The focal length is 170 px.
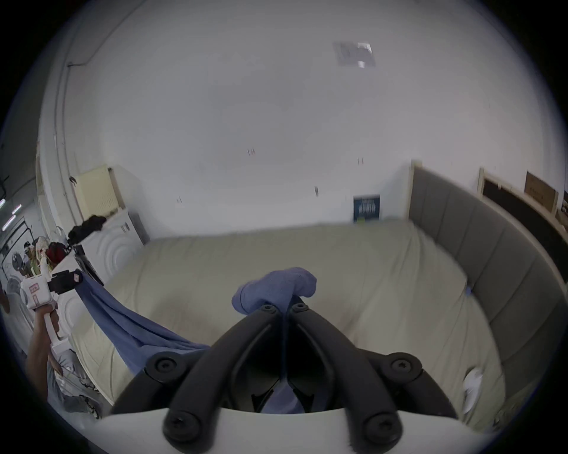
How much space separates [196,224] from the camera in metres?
1.130

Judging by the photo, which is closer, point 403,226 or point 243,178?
point 403,226

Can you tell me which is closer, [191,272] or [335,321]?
[335,321]

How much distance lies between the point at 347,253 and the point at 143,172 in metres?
1.506

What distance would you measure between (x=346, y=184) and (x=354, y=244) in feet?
1.254

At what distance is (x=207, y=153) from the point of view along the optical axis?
897mm

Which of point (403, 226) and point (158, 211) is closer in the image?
point (403, 226)

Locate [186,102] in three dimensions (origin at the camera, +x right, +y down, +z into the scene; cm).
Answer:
(-60.4, -77.0, 73.2)

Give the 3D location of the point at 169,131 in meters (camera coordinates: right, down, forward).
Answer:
(-0.758, -0.630, 0.823)

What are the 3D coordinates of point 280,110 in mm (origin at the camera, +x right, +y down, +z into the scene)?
(-22, -631, 769)

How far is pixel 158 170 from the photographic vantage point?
954 millimetres

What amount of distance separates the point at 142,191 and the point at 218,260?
37.80 inches

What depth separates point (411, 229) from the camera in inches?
29.13

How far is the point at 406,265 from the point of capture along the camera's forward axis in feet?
1.805

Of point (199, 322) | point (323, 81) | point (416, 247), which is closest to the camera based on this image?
point (199, 322)

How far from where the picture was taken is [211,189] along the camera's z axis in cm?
100.4

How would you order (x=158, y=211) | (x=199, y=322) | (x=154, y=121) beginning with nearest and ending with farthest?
(x=199, y=322) < (x=154, y=121) < (x=158, y=211)

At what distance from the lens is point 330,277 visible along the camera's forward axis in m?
0.616

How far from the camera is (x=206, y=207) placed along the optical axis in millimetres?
1063

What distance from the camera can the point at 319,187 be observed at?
96.3 centimetres

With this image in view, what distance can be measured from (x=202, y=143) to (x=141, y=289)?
93.1 cm

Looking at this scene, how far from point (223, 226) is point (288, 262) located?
0.600 metres

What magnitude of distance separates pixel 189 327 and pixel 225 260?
40.7 cm
